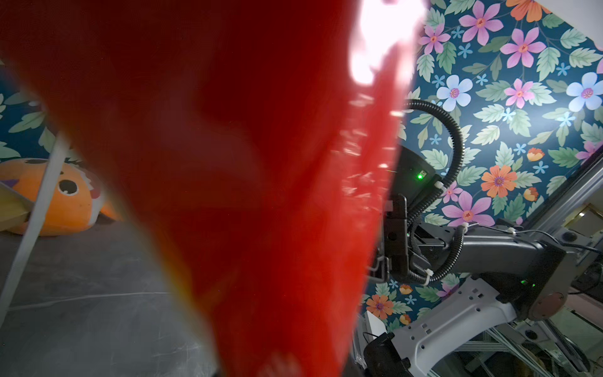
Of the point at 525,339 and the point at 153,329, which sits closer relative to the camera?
the point at 153,329

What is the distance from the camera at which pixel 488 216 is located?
2.023ft

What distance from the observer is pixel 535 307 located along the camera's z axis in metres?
0.313

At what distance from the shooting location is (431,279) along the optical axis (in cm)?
26.1

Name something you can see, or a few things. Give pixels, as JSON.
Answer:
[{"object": "red pack", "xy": [261, 163]}]

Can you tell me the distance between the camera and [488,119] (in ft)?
1.901

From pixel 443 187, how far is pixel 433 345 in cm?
28.0

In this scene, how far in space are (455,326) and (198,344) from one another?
427mm

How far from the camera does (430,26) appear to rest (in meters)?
0.573

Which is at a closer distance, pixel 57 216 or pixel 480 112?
pixel 57 216

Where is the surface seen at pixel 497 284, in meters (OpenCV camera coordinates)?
(0.345, 0.145, 0.347)

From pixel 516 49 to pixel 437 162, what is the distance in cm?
31.3

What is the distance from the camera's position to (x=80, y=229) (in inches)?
12.69

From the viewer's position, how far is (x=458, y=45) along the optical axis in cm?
56.7

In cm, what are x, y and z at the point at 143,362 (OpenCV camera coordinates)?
(-19.3, 21.4, 27.9)

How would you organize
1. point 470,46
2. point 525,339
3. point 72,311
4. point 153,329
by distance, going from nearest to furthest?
point 72,311
point 153,329
point 525,339
point 470,46

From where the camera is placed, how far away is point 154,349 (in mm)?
299

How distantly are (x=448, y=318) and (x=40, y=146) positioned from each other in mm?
811
